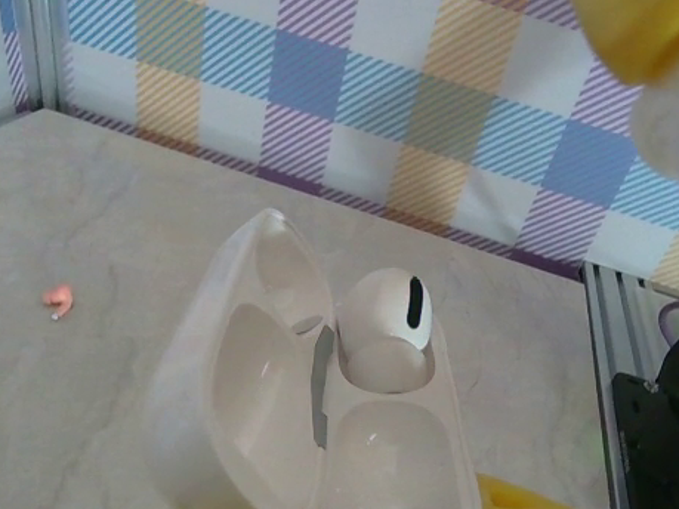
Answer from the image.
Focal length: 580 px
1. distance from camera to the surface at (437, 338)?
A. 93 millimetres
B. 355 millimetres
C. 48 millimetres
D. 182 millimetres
A. 93 millimetres
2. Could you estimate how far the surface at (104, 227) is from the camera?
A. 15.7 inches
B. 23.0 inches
B. 23.0 inches
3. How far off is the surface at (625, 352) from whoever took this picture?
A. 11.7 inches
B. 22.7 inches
B. 22.7 inches
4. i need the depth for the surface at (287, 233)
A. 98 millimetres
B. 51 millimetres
A. 98 millimetres
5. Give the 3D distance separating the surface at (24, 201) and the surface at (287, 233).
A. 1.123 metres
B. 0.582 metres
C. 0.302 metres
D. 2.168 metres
B. 0.582 metres
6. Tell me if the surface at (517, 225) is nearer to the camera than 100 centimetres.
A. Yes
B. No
A. Yes
